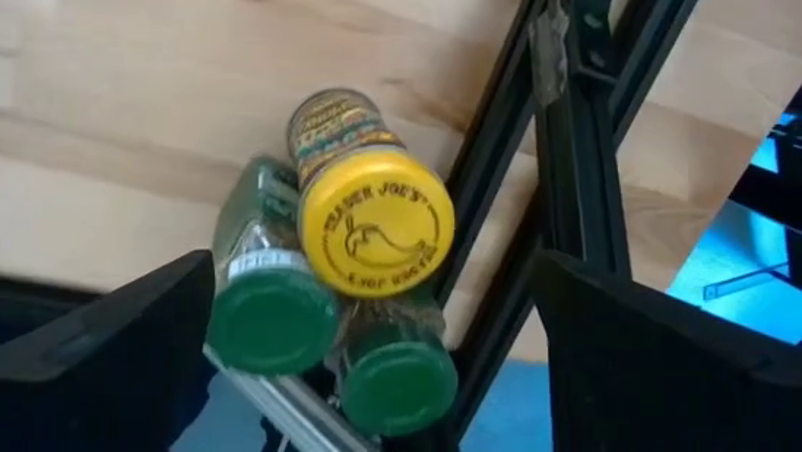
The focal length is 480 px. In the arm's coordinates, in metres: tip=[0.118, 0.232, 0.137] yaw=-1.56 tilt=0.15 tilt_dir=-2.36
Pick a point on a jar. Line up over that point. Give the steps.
Jar: pixel (374, 205)
Spot straight below the gripper: (359, 194)
Error right in the image ≈ 0.004 m
Error up in the image ≈ -0.003 m
Image right, in the arm's axes = (cos(yaw), sin(yaw)) = (cos(-1.56), sin(-1.56)) = (0.011, -1.000)
Image up, in the arm's axes = (-sin(yaw), cos(yaw)) = (1.000, 0.011)
Move = error right × image right + error up × image up = 0.004 × (0.011, -1.000) + (-0.003) × (1.000, 0.011) = (-0.003, -0.004) m
Target = tip + move = (0.118, 0.232) + (-0.003, -0.004) = (0.115, 0.228) m
Length of the move = √((-0.003)² + (-0.004)²) = 0.005 m
Lined up already (within 0.02 m)? 0.005 < 0.02, so yes
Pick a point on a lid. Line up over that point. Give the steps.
Lid: pixel (276, 313)
Spot straight below the gripper: (359, 194)
Error right in the image ≈ -0.027 m
Error up in the image ≈ -0.043 m
Image right, in the arm's axes = (cos(yaw), sin(yaw)) = (cos(-1.56), sin(-1.56)) = (0.011, -1.000)
Image up, in the arm's axes = (-sin(yaw), cos(yaw)) = (1.000, 0.011)
Move = error right × image right + error up × image up = -0.027 × (0.011, -1.000) + (-0.043) × (1.000, 0.011) = (-0.043, 0.027) m
Target = tip + move = (0.118, 0.232) + (-0.043, 0.027) = (0.075, 0.259) m
Length of the move = √((-0.043)² + 0.027²) = 0.051 m
Lined up already (within 0.02 m)? 0.051 ≥ 0.02, so no
